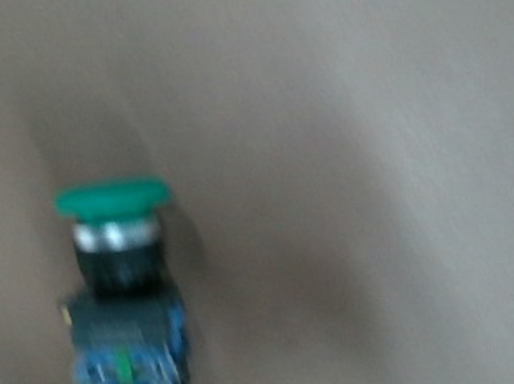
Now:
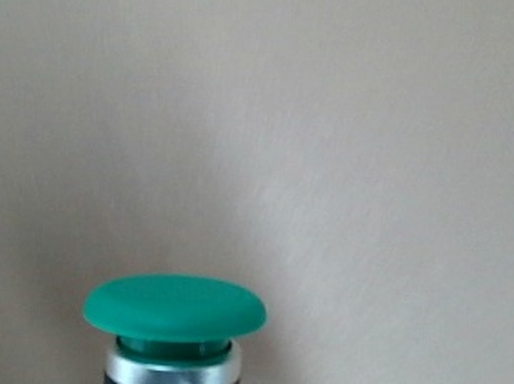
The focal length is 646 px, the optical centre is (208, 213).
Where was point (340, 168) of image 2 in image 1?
out of view
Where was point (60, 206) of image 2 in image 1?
[64, 34]
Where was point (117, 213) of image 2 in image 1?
[117, 32]
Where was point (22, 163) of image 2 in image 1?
out of view
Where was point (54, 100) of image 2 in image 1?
out of view
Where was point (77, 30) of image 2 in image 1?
out of view
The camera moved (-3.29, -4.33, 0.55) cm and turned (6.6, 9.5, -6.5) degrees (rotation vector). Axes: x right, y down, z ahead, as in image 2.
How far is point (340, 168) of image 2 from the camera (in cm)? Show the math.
In image 1: out of view, so can't triangulate
Depth ≈ 22.3 cm
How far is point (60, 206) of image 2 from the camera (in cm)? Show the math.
In image 1: (64, 34)
Lens distortion: small
Corrected for the turn = (64, 34) rotated by (-6.6, -9.5, 6.5) degrees = (-30, 84)
Parallax in y = 84 - 206 = -122 px
Pixels from centre = 84 - 213 = -129 px
Depth = (focal length × move down - pixels from centre × move ahead) / parallax = (646 × (-4.33) - (-129) × 0.55) / (-122) = (-2797.18 - (-70.95)) / (-122) = -2726.23 / (-122) = 22.3 cm
